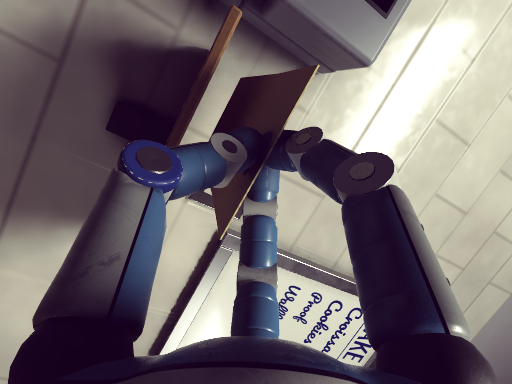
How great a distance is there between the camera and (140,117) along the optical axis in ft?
1.13

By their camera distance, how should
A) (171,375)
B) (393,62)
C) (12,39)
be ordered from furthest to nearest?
1. (393,62)
2. (12,39)
3. (171,375)

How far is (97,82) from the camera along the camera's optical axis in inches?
13.10

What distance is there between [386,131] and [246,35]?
10.25 inches

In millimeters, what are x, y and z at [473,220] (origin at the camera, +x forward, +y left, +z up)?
(551, -437, -57)

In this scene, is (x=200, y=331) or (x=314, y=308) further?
(x=314, y=308)

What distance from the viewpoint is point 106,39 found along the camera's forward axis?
0.32 m

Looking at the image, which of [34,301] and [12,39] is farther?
[34,301]

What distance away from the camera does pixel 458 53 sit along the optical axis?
421mm

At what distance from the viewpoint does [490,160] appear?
507 mm

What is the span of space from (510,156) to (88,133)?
711 millimetres

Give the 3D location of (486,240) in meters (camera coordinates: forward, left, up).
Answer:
(0.579, -0.487, -0.102)

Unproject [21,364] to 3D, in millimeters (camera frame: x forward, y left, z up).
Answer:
(44, 37, -27)

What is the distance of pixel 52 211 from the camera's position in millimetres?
372

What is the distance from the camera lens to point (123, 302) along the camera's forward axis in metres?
0.05

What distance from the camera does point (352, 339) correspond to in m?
0.58

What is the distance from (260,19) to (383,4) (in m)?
0.13

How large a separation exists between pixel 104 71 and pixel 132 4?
0.271ft

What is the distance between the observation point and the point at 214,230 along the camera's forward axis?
0.43 m

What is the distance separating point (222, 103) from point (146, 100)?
97 mm

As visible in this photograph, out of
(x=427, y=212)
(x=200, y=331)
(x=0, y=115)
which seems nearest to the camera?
(x=0, y=115)

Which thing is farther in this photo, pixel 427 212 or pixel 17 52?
pixel 427 212

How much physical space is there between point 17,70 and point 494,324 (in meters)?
1.07
